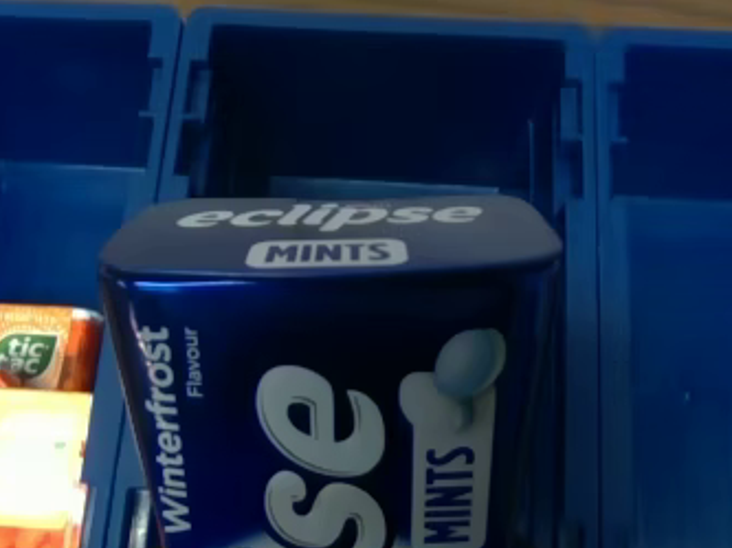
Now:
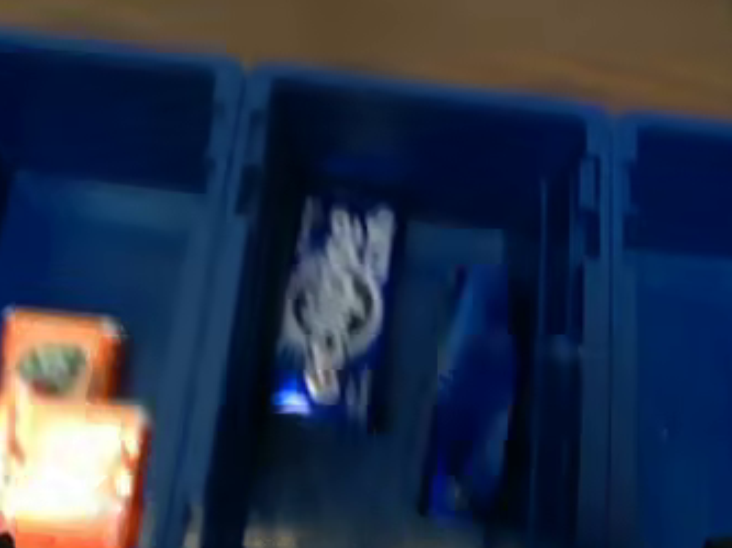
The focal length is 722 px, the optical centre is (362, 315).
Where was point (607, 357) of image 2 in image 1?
[595, 307]
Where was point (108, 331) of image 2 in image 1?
[81, 318]
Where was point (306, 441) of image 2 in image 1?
hidden
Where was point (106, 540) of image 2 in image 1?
[66, 530]
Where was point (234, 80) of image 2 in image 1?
[170, 29]
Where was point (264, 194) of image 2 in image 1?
[213, 154]
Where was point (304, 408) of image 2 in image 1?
hidden
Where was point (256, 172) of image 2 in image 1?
[198, 130]
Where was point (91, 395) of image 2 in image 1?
[62, 383]
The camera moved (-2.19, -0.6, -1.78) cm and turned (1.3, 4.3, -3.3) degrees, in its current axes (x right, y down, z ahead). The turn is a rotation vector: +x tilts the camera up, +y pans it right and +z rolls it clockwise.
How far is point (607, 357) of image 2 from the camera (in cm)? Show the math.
Match in image 1: (595, 307)
Lens distortion: small
With the camera's turn undone = (595, 307) rotated by (-1.3, -4.3, 3.3) degrees = (536, 335)
Disparity in x = 536 - 607 = -71 px
Pixels from centre = 536 - 362 = 174 px
Depth = (focal length * move right - pixels from centre * move ahead) / disparity = (722 * (-2.19) - 174 * (-1.78)) / (-71) = (-1581.18 - (-309.72)) / (-71) = -1271.46 / (-71) = 17.9 cm
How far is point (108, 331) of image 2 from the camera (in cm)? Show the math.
Match in image 1: (81, 318)
Lens distortion: small
With the camera's turn undone = (81, 318) rotated by (-1.3, -4.3, 3.3) degrees = (16, 316)
Disparity in x = 16 - 108 = -92 px
Pixels from centre = 16 - 362 = -346 px
Depth = (focal length * move right - pixels from centre * move ahead) / disparity = (722 * (-2.19) - (-346) * (-1.78)) / (-92) = (-1581.18 - 615.88) / (-92) = -2197.06 / (-92) = 23.9 cm
